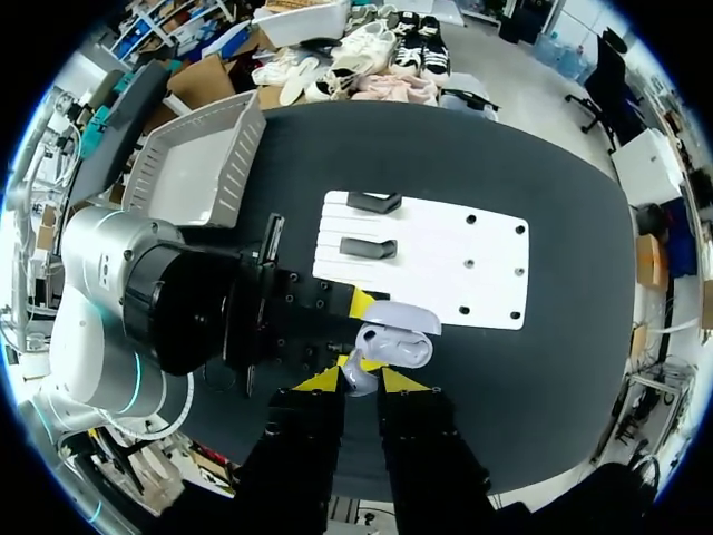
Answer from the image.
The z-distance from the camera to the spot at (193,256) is 9.6 cm.
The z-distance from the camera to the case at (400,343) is 14.1 cm.
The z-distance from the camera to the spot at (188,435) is 32.9 cm.
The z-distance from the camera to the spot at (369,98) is 51.7 cm.
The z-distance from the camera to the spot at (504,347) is 28.0 cm.
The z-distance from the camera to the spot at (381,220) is 30.0 cm.
